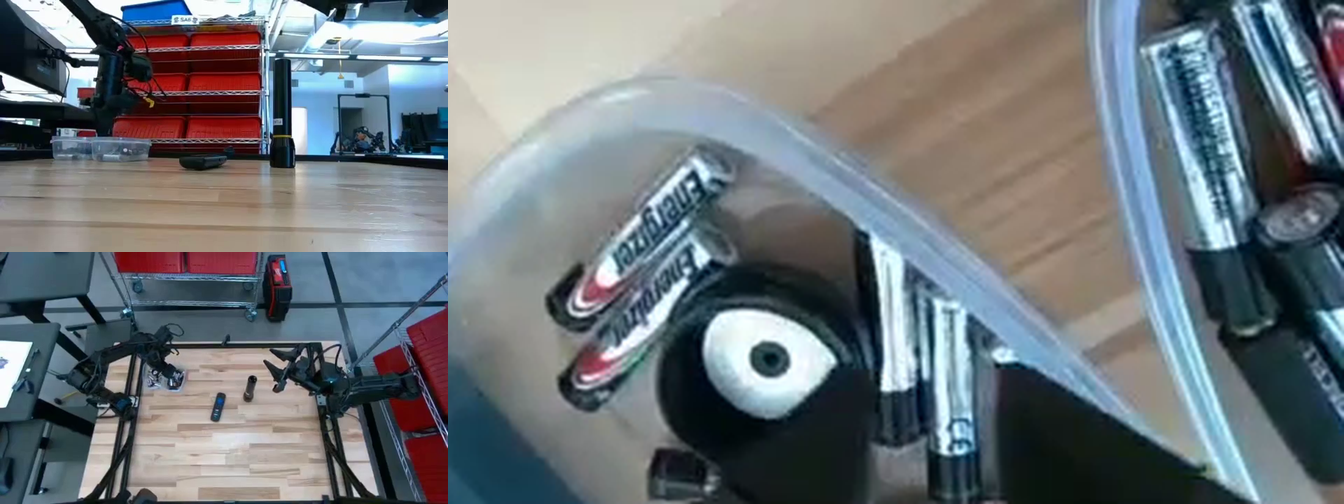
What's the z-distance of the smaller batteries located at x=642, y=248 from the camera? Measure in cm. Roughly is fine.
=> About 17 cm
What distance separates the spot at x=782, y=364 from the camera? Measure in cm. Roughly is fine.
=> About 17 cm
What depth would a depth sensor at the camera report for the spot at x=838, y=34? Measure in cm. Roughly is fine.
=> About 17 cm
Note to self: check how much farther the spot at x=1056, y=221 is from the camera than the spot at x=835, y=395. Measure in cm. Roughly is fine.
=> About 8 cm
